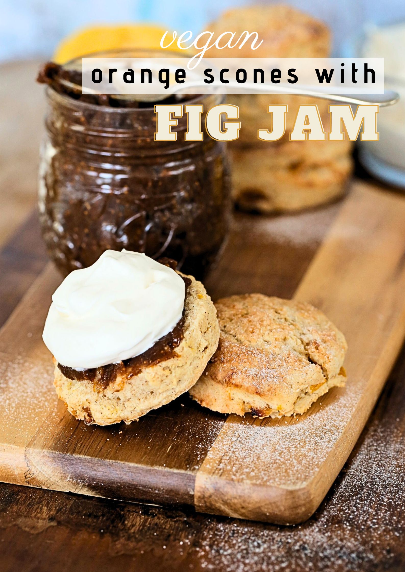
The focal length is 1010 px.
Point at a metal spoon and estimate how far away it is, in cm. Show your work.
Pixel: (253, 87)
Endpoints: (58, 80), (397, 96)
Span in the image = √((397 - 58)² + (96 - 80)²) = 339 px
Actual span ≈ 14.4 cm
Distance from the camera = focal length × actual span / span in the image = 1010 × 14.4 / 339 = 42.9 cm
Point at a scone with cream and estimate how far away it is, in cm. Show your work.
Pixel: (127, 336)
Endpoints: (60, 398), (194, 279)
Span in the image = √((194 - 60)² + (398 - 279)²) = 179 px
Actual span ≈ 6.6 cm
Distance from the camera = focal length × actual span / span in the image = 1010 × 6.6 / 179 = 37.2 cm
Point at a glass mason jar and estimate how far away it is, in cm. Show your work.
Pixel: (130, 186)
Endpoints: (40, 157), (228, 217)
Span in the image = √((228 - 40)² + (217 - 157)²) = 197 px
Actual span ≈ 8.3 cm
Distance from the camera = focal length × actual span / span in the image = 1010 × 8.3 / 197 = 42.6 cm
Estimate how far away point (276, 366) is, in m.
0.390
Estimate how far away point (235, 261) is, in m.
0.501
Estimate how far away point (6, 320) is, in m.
0.463
